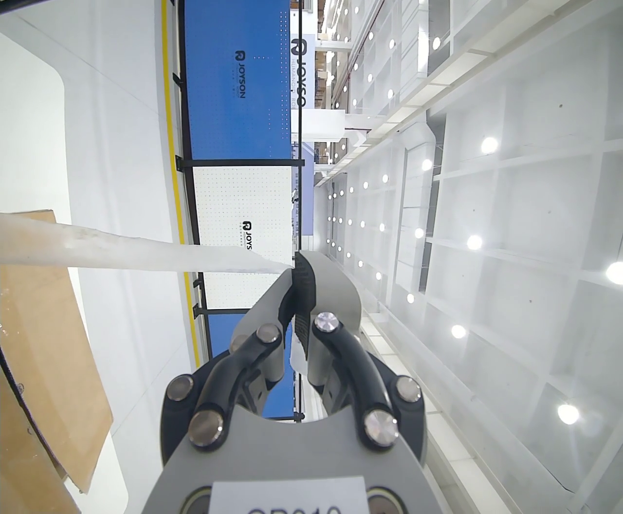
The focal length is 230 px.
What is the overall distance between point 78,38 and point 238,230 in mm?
1624

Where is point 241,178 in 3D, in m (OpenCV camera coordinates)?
(-0.589, -0.751, 2.209)

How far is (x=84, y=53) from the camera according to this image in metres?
1.08

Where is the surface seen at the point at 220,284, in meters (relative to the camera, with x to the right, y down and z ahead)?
(-0.851, 0.263, 2.432)

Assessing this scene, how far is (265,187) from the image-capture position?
7.341 feet

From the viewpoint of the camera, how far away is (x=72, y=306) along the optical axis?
0.30 m

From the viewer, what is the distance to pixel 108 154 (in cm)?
132.4

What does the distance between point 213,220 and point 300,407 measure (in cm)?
221.4

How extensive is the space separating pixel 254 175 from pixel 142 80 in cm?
104.6

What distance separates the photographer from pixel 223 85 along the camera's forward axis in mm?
2003

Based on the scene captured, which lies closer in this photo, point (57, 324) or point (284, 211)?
point (57, 324)

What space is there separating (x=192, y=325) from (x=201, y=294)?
1.077ft

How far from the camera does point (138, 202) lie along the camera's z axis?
161.4 centimetres

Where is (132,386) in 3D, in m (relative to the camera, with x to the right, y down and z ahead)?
(-1.121, 0.822, 1.536)

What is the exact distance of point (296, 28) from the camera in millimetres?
2041

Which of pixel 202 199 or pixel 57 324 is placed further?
pixel 202 199

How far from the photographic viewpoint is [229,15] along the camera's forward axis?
1863 mm

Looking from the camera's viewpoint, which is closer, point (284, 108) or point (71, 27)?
point (71, 27)

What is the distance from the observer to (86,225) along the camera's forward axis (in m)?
1.21

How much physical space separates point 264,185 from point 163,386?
74.04 inches

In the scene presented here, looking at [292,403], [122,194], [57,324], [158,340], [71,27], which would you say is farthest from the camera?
[292,403]

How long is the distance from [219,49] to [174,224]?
5.154 feet

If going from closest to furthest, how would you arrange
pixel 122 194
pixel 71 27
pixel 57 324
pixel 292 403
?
pixel 57 324 < pixel 71 27 < pixel 122 194 < pixel 292 403
